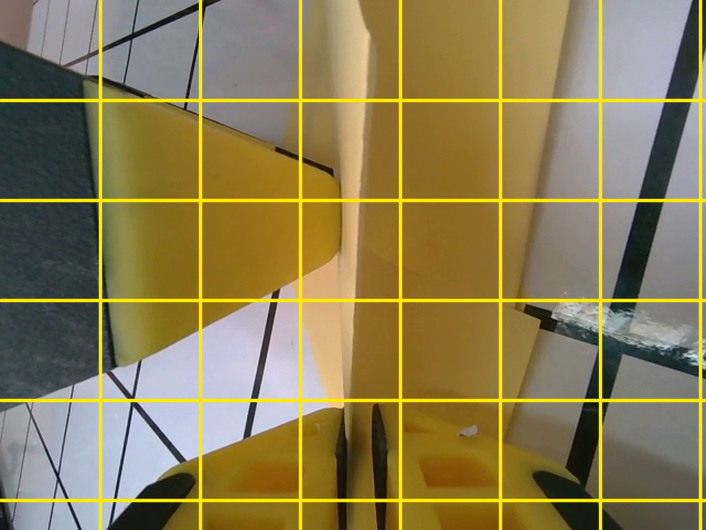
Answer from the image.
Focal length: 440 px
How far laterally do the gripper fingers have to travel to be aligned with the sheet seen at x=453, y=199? 20 mm to the right
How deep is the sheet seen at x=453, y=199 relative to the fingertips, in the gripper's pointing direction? 25 mm
